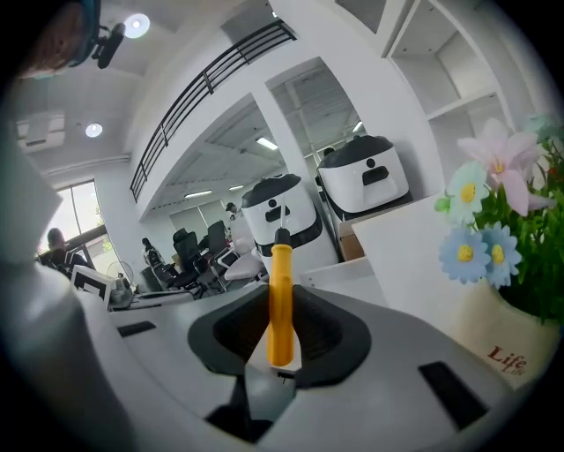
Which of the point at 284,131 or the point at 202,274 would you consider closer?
the point at 284,131

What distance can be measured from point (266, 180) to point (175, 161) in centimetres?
237.2

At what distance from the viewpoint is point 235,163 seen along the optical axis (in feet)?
12.68

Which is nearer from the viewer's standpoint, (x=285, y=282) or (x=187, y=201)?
(x=285, y=282)

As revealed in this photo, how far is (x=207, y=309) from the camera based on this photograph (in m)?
0.07

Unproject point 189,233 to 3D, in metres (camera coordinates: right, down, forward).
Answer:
(-1.582, 0.190, 2.005)

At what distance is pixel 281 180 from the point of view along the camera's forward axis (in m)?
0.87

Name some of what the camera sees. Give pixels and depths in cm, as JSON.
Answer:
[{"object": "yellow screwdriver", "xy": [280, 295], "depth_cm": 10.1}]

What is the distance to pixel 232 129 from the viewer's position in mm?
2367

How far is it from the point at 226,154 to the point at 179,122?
1.34 metres

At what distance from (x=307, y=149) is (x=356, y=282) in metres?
4.88

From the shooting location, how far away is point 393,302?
14.1 cm

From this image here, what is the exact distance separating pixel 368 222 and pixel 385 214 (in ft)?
0.23

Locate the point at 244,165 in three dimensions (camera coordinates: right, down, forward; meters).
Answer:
(-1.219, -1.814, 3.986)

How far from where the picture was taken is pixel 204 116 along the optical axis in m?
1.56

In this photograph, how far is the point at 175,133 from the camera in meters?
2.02

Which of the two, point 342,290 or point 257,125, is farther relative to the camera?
point 257,125

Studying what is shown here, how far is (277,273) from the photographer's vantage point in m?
0.11
